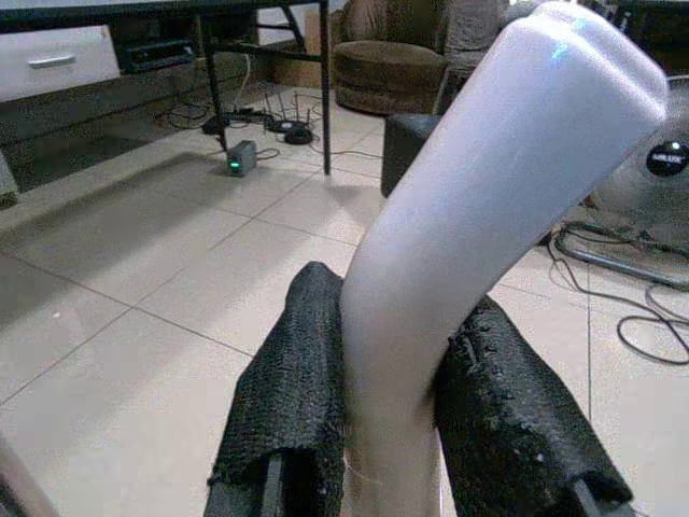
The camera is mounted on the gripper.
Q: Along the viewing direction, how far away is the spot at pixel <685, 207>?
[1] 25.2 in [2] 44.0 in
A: [2] 44.0 in
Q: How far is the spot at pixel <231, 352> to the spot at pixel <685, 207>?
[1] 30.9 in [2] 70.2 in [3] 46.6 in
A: [3] 46.6 in
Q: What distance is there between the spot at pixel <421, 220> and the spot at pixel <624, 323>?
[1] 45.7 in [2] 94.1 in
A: [1] 45.7 in
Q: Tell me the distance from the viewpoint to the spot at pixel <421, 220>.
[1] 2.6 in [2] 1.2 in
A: [1] 2.6 in
